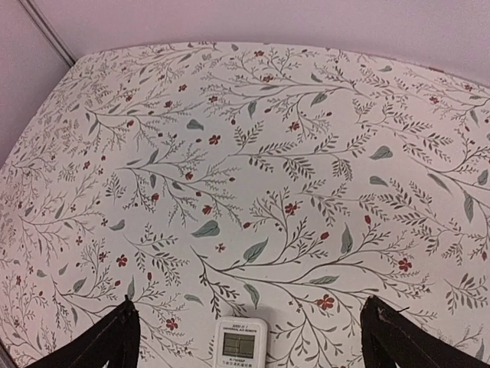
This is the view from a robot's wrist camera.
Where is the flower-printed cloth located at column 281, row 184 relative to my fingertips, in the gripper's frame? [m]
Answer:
0.040 metres to the right; 0.041 metres down; 0.206 metres forward
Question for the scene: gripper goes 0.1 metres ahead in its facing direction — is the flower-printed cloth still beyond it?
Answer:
yes
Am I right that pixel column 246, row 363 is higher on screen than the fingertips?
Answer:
no
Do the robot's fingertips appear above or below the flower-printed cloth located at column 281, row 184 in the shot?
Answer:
below
